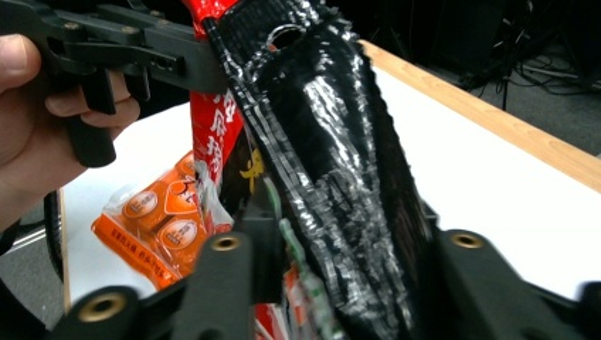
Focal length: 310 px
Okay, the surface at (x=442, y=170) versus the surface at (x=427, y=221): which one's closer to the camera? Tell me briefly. It looks like the surface at (x=427, y=221) is nearer.
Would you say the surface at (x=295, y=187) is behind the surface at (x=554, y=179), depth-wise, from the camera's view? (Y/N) N
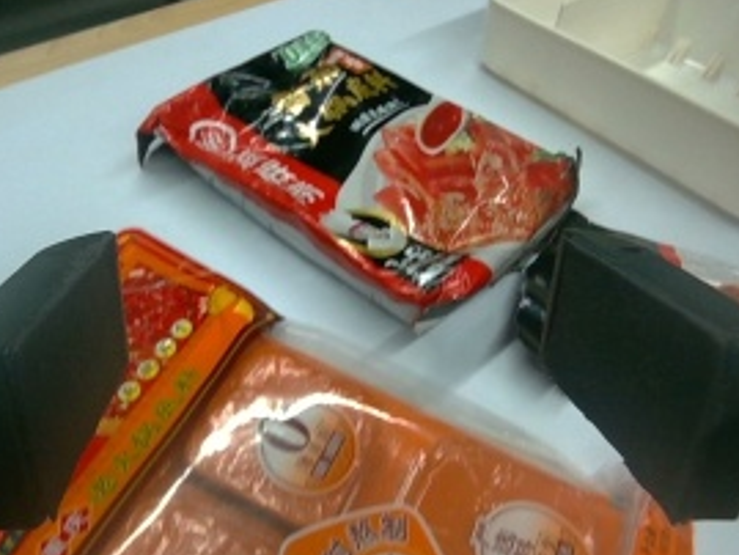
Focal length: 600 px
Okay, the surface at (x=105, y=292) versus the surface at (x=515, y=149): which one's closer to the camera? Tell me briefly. It looks like the surface at (x=105, y=292) is nearer.
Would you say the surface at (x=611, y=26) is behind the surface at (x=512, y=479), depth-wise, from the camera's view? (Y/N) Y
